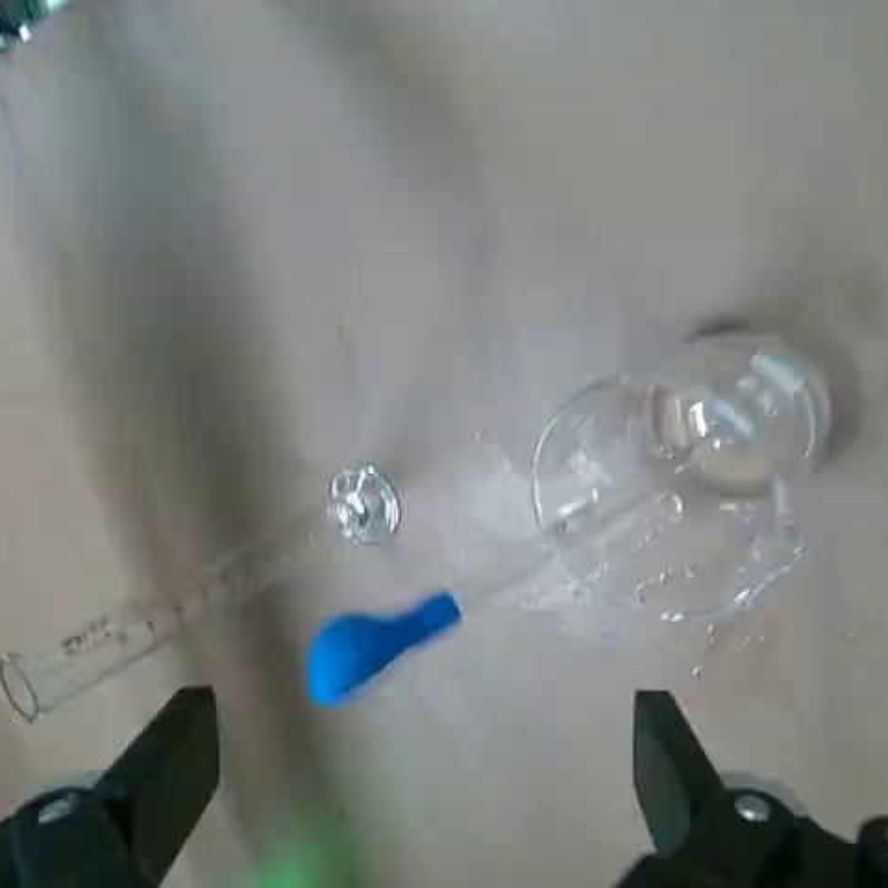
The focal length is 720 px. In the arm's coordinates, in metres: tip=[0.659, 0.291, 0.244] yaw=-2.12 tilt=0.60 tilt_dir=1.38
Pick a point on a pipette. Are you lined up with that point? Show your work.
Pipette: at (372, 648)
Going straight down, the gripper lands at: (713, 435)
Offset right in the image ≈ -0.084 m
Offset up in the image ≈ -0.060 m
Image right, in the arm's axes = (cos(yaw), sin(yaw)) = (cos(-2.12), sin(-2.12)) = (-0.522, -0.853)
Image up, in the arm's axes = (-sin(yaw), cos(yaw)) = (0.853, -0.522)
Move = offset right · image right + offset up · image up = -0.084 · (-0.522, -0.853) + (-0.060) · (0.853, -0.522) = (-0.007, 0.103) m
Goal = tip + move = (0.659, 0.291) + (-0.007, 0.103) = (0.652, 0.394) m
Distance to move = √((-0.007)² + 0.103²) = 0.103 m
Lined up (within 0.02 m)? 0.103 ≥ 0.02, so no
